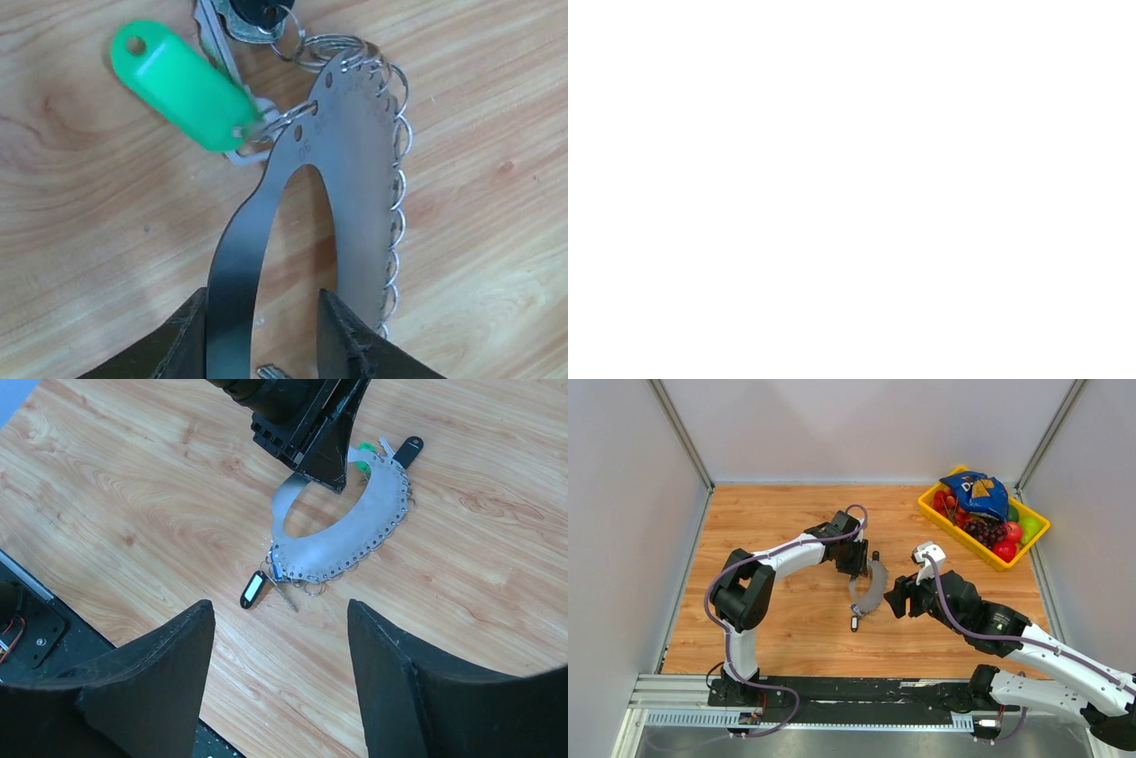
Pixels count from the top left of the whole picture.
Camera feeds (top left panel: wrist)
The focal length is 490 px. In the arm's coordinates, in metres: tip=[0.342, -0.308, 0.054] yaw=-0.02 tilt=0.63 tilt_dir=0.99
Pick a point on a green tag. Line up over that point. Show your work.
Green tag: pixel (185, 85)
Going straight down, the gripper lands at: (224, 246)
Offset right in the picture ≈ -0.015 m
Offset up in the picture ≈ 0.060 m
Picture right, in the arm's axes = (cos(yaw), sin(yaw)) = (cos(-0.02), sin(-0.02)) = (1.000, -0.020)
Picture up, in the arm's axes = (-sin(yaw), cos(yaw)) = (0.020, 1.000)
Move = offset right * picture right + offset up * picture up = -0.015 * (1.000, -0.020) + 0.060 * (0.020, 1.000) = (-0.014, 0.060) m
Target = tip + move = (0.342, -0.308) + (-0.014, 0.060) = (0.328, -0.248) m
Length of the move = sqrt((-0.014)^2 + 0.060^2) = 0.062 m
Lined up to begin with (within 0.02 m)? 0.062 >= 0.02, so no
